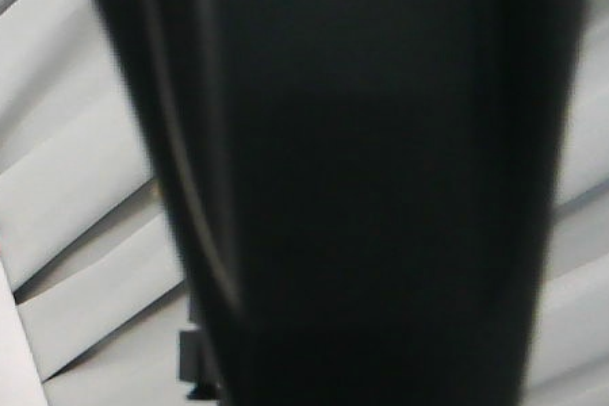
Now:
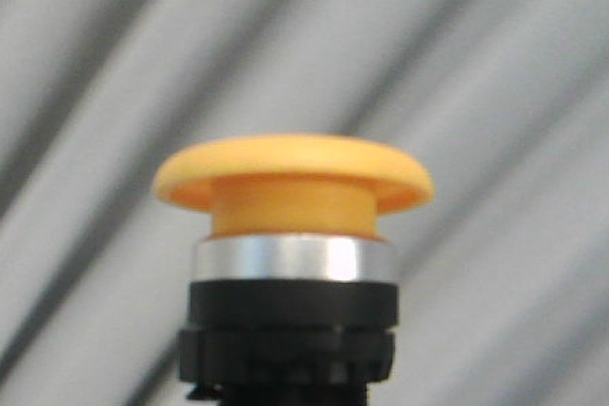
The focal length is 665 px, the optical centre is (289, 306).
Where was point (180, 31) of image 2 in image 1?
hidden
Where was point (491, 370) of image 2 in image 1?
out of view
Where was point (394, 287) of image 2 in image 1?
moved
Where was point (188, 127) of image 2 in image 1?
hidden
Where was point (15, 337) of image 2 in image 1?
hidden
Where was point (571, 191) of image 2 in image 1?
out of view
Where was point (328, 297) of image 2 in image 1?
moved
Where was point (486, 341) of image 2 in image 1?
out of view
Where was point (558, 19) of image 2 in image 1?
out of view
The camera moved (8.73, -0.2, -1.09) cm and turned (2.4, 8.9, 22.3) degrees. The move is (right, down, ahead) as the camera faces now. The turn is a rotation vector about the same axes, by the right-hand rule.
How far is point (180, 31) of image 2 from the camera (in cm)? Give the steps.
In image 1: hidden, so can't triangulate
Depth: about 51.5 cm
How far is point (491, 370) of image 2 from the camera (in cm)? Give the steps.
In image 1: out of view, so can't triangulate
Depth: about 47.4 cm
